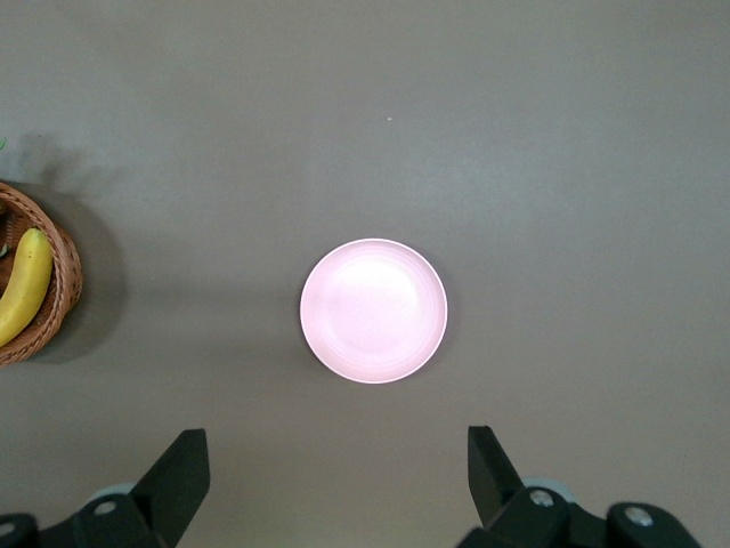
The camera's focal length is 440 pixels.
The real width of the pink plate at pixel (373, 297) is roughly 198 mm.
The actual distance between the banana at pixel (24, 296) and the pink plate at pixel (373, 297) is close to 459 mm.
